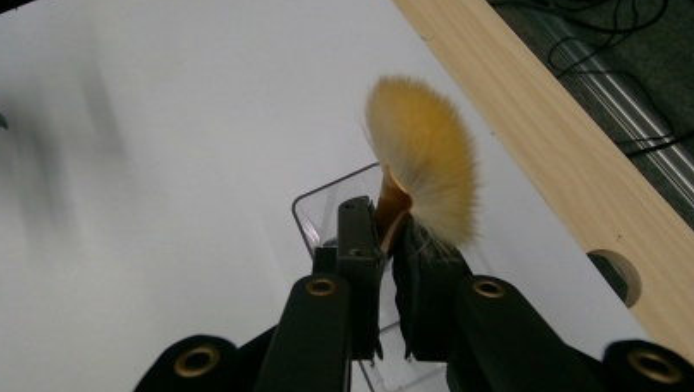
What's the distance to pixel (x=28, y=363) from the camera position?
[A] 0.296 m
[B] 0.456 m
[A]

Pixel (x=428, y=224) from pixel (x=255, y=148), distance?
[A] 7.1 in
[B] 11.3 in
[B]

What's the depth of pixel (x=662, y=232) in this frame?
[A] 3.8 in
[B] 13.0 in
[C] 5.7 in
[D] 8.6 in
[B]

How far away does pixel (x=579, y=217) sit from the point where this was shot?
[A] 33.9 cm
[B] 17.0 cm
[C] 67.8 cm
[A]

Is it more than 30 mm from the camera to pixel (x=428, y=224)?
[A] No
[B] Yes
[B]

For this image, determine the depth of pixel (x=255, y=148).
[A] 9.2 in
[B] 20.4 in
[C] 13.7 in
[C]

